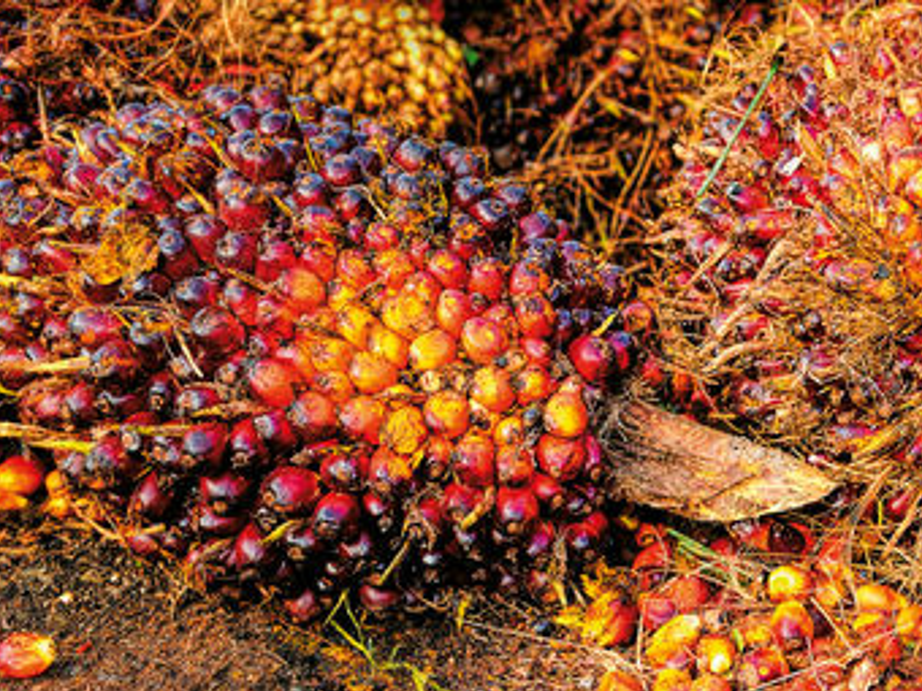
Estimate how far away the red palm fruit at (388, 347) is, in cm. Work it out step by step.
Endpoints: (368, 336), (408, 358)
Real size ≈ 2.9 cm
Size in pixels = √((408 − 368)² + (358 − 336)²) = 46 px
Focal length ≈ 2420 px
Distance from the camera = focal length × real size / size in pixels = 2420 × 2.9 / 46 = 152.6 cm
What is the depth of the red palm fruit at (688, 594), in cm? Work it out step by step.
Endpoints: (660, 593), (711, 593)
Real size ≈ 3.3 cm
Size in pixels = 711 − 660 = 51 px
Distance from the camera = focal length × real size / size in pixels = 2420 × 3.3 / 51 = 156.6 cm
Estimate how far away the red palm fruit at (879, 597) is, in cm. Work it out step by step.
Endpoints: (854, 597), (904, 598)
Real size ≈ 3.2 cm
Size in pixels = √((904 − 854)² + (598 − 597)²) = 50 px
Distance from the camera = focal length × real size / size in pixels = 2420 × 3.2 / 50 = 154.9 cm
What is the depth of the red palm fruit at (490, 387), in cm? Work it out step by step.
Endpoints: (492, 366), (492, 414)
Real size ≈ 3.0 cm
Size in pixels = 414 − 366 = 48 px
Distance from the camera = focal length × real size / size in pixels = 2420 × 3.0 / 48 = 151.2 cm
